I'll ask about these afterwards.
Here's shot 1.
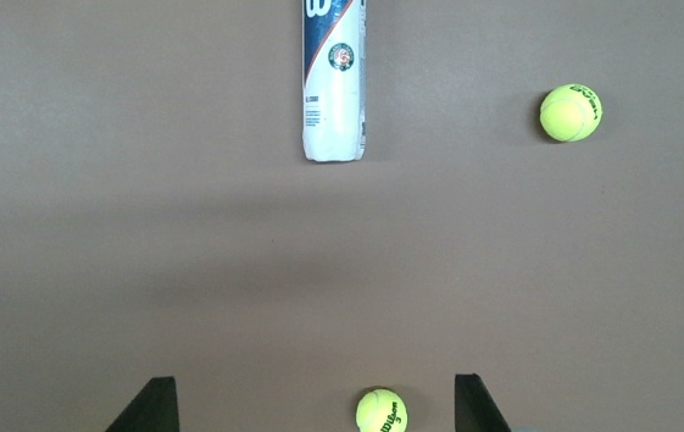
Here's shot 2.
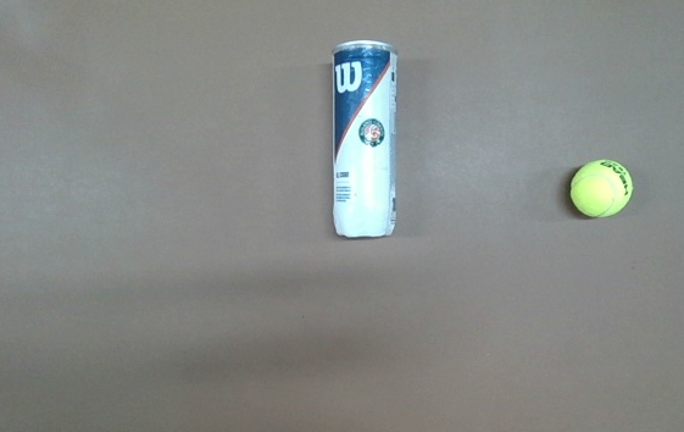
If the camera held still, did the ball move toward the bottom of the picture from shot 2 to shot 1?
no
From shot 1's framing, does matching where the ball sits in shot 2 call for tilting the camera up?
yes
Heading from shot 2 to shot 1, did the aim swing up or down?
down
